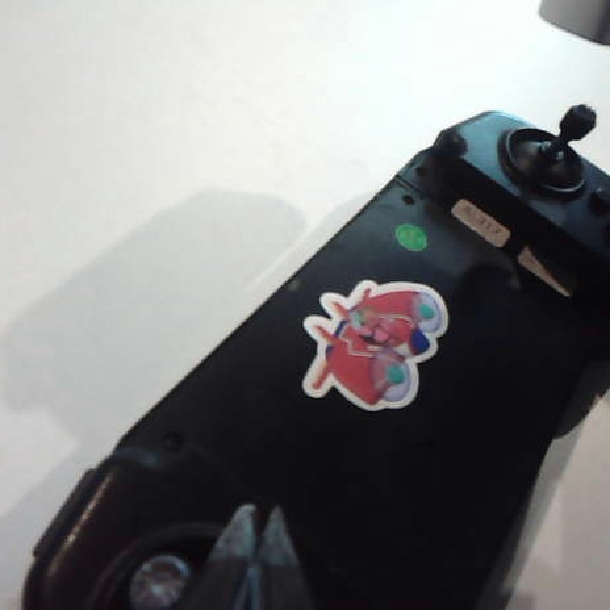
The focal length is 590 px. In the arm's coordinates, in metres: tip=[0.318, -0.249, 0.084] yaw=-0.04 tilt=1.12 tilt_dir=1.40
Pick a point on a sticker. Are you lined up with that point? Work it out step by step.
Sticker: pixel (375, 342)
Where the gripper would land, going straight down: (210, 586)
Gap right in the image ≈ 0.031 m
Gap up in the image ≈ 0.054 m
Image right, in the arm's axes = (cos(yaw), sin(yaw)) = (cos(-0.04), sin(-0.04)) = (0.999, -0.040)
Image up, in the arm's axes = (-sin(yaw), cos(yaw)) = (0.040, 0.999)
Move = gap right × image right + gap up × image up = 0.031 × (0.999, -0.040) + 0.054 × (0.040, 0.999) = (0.033, 0.053) m
Goal = tip + move = (0.318, -0.249) + (0.033, 0.053) = (0.351, -0.196) m
Distance to move = √(0.033² + 0.053²) = 0.062 m
Lined up (within 0.02 m)? 0.062 ≥ 0.02, so no
